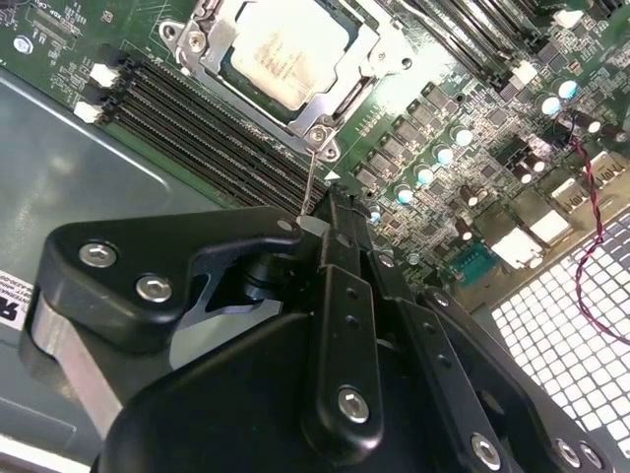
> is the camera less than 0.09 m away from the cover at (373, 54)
No
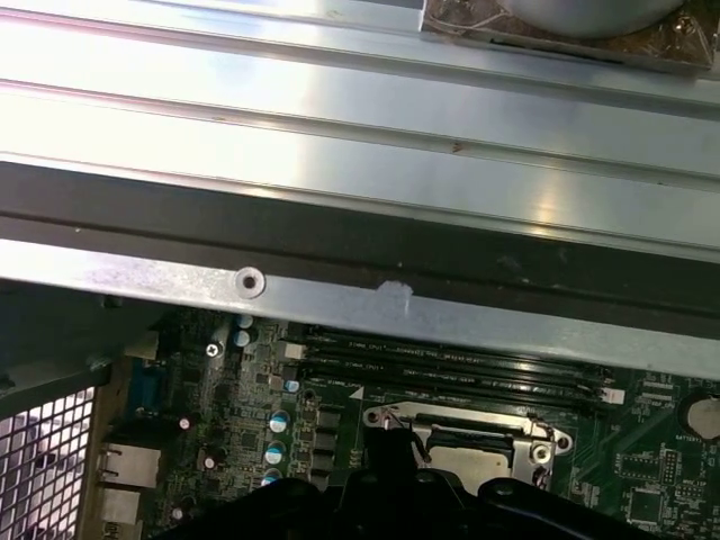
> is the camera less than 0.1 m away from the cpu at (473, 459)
No
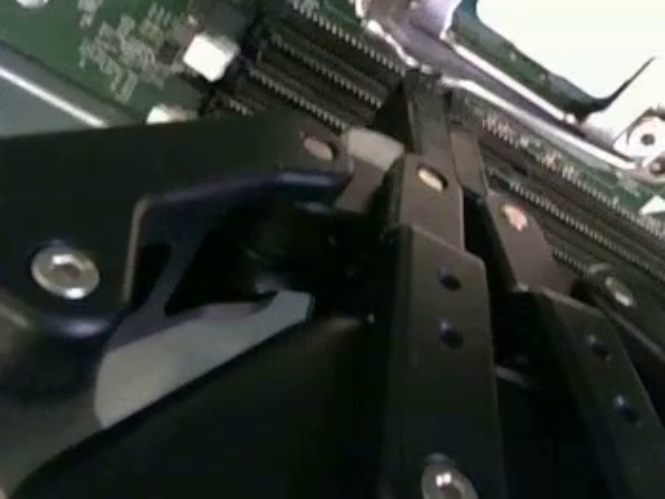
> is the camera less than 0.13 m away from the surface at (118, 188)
Yes
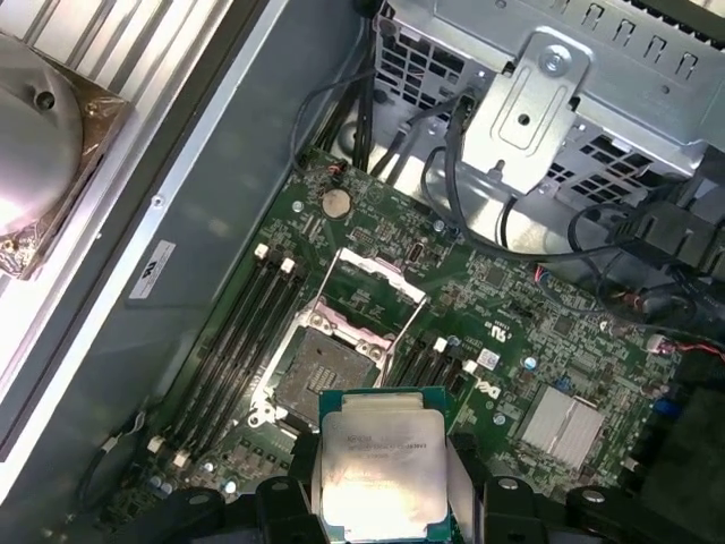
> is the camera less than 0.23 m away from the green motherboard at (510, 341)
No
